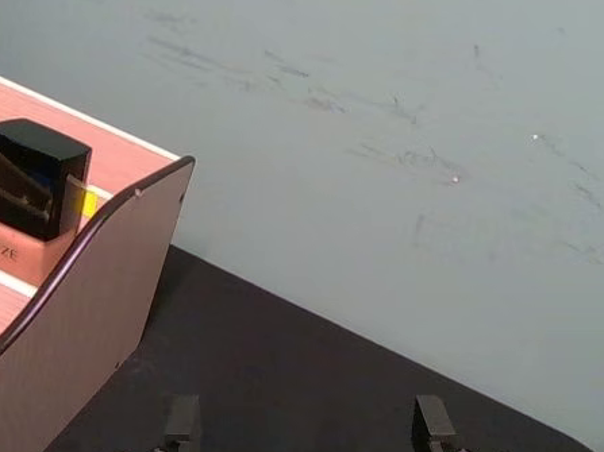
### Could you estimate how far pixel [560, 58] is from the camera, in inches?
14.8 inches

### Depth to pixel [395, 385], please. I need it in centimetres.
41.2 centimetres

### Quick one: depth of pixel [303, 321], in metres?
0.443 metres

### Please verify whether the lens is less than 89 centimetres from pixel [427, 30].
yes

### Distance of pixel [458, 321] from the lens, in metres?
0.457 metres

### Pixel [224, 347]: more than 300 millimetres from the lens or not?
yes

